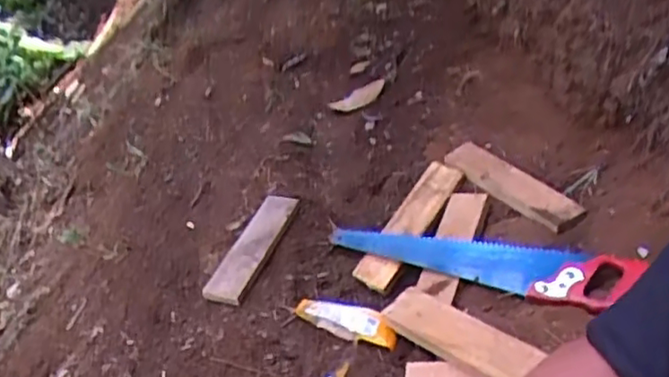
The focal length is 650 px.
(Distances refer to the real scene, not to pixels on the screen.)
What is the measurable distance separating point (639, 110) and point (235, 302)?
664mm

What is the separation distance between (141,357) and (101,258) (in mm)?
366

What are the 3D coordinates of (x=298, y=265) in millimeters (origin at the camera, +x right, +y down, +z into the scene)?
(-59, 124, 1057)

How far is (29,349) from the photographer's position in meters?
1.277

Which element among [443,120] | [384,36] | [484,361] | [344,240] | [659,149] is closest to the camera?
[484,361]

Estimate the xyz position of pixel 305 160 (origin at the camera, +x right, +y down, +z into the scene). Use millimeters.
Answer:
(-56, -55, 1268)

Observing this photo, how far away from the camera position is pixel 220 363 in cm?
93.3

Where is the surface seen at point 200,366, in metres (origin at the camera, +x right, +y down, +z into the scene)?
(-0.192, 0.255, 0.938)

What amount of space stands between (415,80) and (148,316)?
2.188 ft

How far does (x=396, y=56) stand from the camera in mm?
1351

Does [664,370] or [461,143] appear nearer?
[664,370]

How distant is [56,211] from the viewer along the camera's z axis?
1.758 m

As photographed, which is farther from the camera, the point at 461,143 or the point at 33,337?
the point at 33,337

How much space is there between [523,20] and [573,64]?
6.30 inches

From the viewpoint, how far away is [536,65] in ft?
3.548

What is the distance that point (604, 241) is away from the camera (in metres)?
0.890

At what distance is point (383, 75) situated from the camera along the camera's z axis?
4.365 feet

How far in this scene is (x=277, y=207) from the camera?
1.142m

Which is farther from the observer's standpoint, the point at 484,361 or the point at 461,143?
the point at 461,143

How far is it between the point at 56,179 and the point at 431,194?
1367 millimetres

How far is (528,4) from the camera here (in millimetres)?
1116

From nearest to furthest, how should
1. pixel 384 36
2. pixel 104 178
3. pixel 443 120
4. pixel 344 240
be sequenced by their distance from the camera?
1. pixel 344 240
2. pixel 443 120
3. pixel 384 36
4. pixel 104 178

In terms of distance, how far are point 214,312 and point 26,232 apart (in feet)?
3.711
